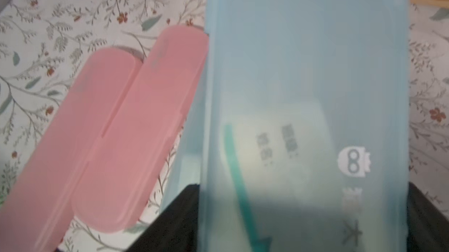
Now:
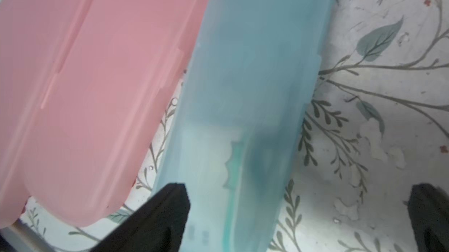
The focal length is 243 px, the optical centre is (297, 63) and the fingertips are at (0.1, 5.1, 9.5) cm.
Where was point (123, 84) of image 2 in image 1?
[145, 139]
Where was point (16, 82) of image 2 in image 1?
[72, 147]
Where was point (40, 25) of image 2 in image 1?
[91, 110]
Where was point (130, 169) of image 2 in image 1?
[145, 193]
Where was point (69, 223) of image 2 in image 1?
[99, 239]
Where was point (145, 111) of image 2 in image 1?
[157, 154]
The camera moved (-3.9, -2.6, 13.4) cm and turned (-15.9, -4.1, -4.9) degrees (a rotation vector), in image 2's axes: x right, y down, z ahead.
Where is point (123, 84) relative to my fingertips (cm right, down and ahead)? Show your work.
Same point in image 1: (145, 139)
Lens distortion: small
Without the rotation = (145, 139) rotated by (15.9, 4.1, 4.9) degrees = (171, 56)
Disparity in x = 171 - 123 = 48 px
Pixels from centre = 171 - 297 = -126 px
Depth = (focal length * move right - pixels from centre * move ahead) / disparity = (243 * (-3.9) - (-126) * 13.4) / 48 = (-947.7 - (-1688.4)) / 48 = 740.7 / 48 = 15.4 cm
Right of the camera = (x - centre x) * depth / focal length = (123 - 297) * 15.4 / 243 = -11.0 cm
Down from the camera = (y - centre y) * depth / focal length = (84 - 63) * 15.4 / 243 = 1.3 cm
From the fingertips = (right, down, depth) - fingertips = (-11.0, 1.3, 15.4) - (0.1, 5.1, 9.5) = (-11.1, -3.8, 5.9) cm
Between the fingers? no
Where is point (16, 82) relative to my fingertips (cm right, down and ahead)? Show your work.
Same point in image 1: (72, 147)
Lens distortion: small
Without the rotation = (72, 147) rotated by (15.9, 4.1, 4.9) degrees = (108, 57)
Disparity in x = 108 - 16 = 92 px
Pixels from centre = 108 - 297 = -189 px
Depth = (focal length * move right - pixels from centre * move ahead) / disparity = (243 * (-3.9) - (-189) * 13.4) / 92 = (-947.7 - (-2532.6)) / 92 = 1584.9 / 92 = 17.2 cm
Right of the camera = (x - centre x) * depth / focal length = (16 - 297) * 17.2 / 243 = -19.9 cm
Down from the camera = (y - centre y) * depth / focal length = (82 - 63) * 17.2 / 243 = 1.3 cm
From the fingertips = (right, down, depth) - fingertips = (-19.9, 1.3, 17.2) - (0.1, 5.1, 9.5) = (-20.0, -3.8, 7.7) cm
Between the fingers? no
